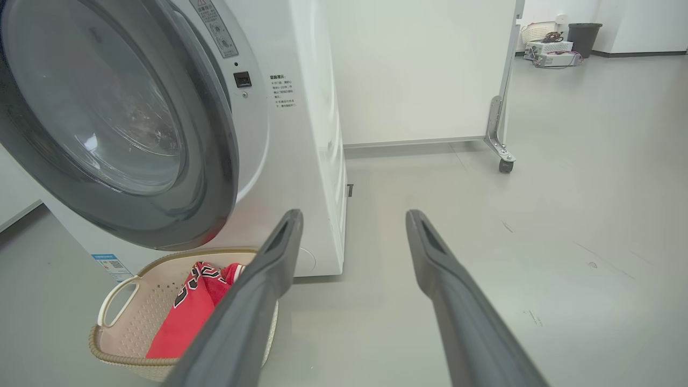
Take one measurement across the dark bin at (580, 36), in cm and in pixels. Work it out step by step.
Actual size ≈ 24.3 cm
Edges: (568, 32), (594, 42)
Size in pixels = √((594 - 568)² + (42 - 32)²) = 28 px
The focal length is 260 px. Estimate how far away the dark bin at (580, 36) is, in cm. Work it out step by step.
Distance from the camera = focal length · actual size / size in pixels = 260 · 24.3 / 28 = 225.6 cm
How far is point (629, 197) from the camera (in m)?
0.752
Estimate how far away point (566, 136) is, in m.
1.122
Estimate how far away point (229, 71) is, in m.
0.380
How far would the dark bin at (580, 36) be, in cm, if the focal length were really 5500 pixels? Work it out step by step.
Distance from the camera = focal length · actual size / size in pixels = 5500 · 24.3 / 28 = 4773.2 cm
